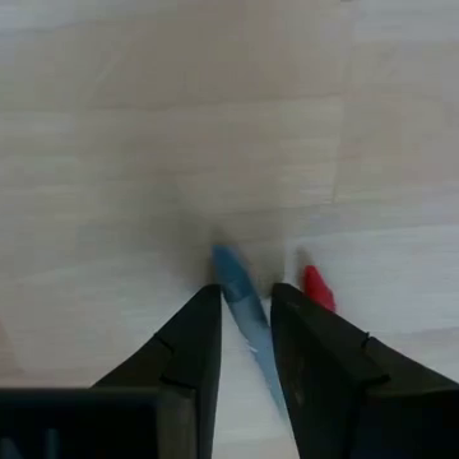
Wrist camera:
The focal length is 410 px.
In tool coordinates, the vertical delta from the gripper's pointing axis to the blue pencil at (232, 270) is 1.0 centimeters up.
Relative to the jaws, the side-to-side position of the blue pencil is 0.2 centimeters to the left.
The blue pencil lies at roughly 10.7 centimeters from the camera.
